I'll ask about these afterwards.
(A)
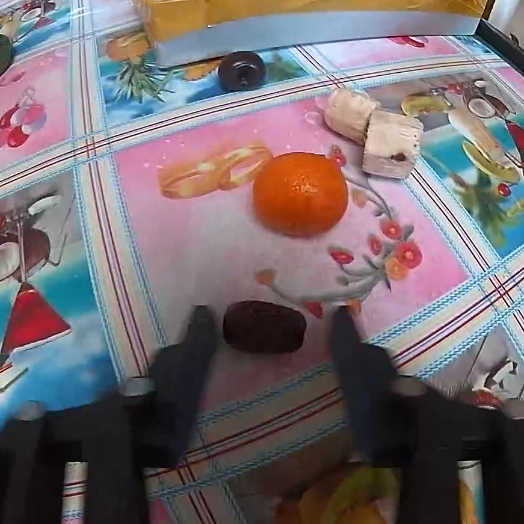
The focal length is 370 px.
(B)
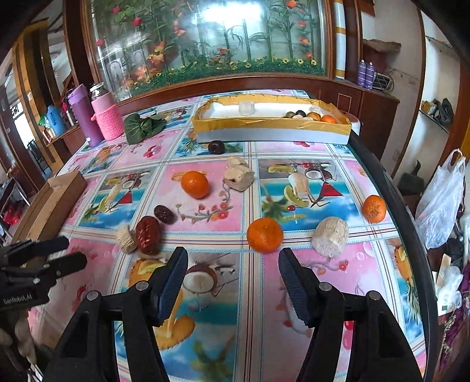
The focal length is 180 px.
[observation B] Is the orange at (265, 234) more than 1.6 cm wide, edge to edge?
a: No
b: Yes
b: Yes
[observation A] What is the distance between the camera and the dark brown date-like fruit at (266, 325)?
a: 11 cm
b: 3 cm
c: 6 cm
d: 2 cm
a: 11 cm
